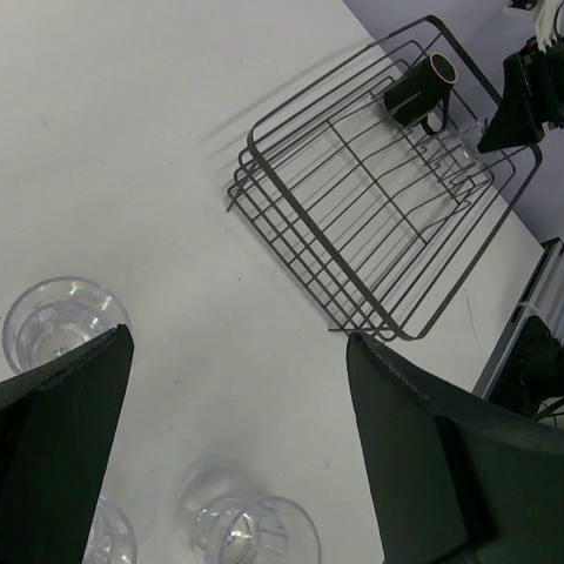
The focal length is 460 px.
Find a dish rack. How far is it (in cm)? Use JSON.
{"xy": [378, 212], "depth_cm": 60.0}
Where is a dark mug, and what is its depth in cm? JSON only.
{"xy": [415, 94], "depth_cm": 60.8}
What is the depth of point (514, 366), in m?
0.618
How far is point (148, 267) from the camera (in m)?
0.447
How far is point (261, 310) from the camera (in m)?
0.489
